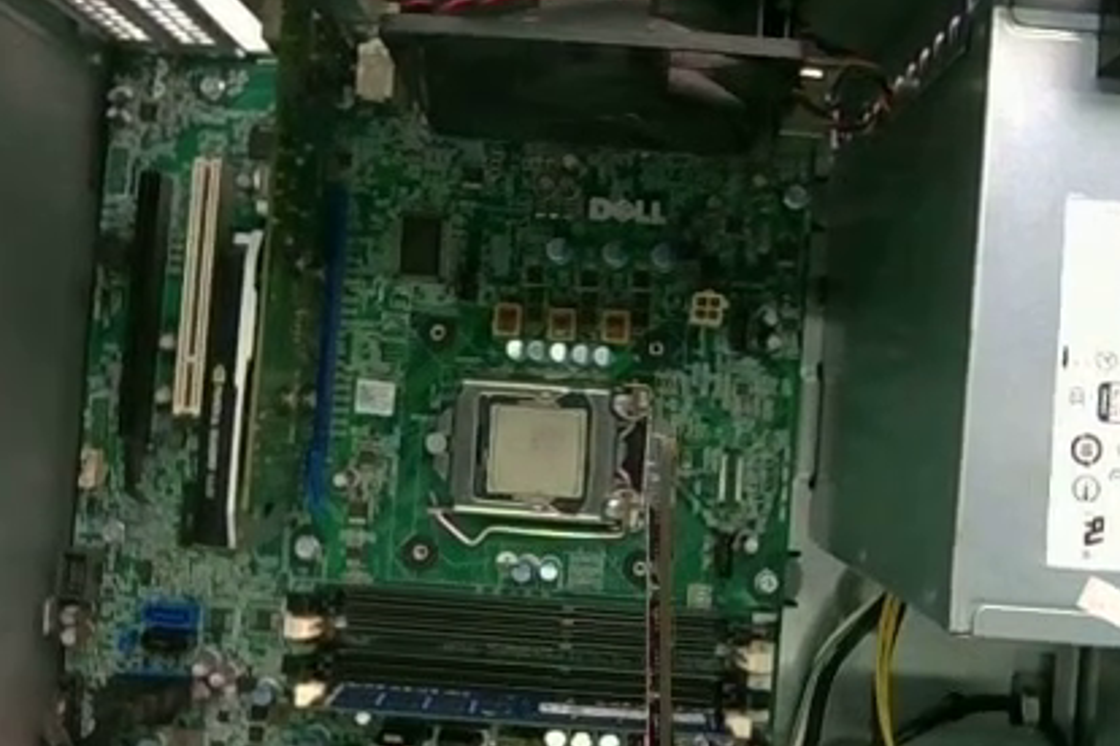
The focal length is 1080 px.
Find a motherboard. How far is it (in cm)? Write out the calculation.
Pixel: (393, 352)
Edges: (86, 369), (794, 447)
Apparent span = sqrt((794 - 86)^2 + (447 - 369)^2) = 712 px
Real span ≈ 24.3 cm
Depth = focal length * real span / apparent span = 1080 * 24.3 / 712 = 36.9 cm
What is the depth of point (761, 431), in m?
0.37
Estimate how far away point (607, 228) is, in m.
0.37
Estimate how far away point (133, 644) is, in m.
0.36
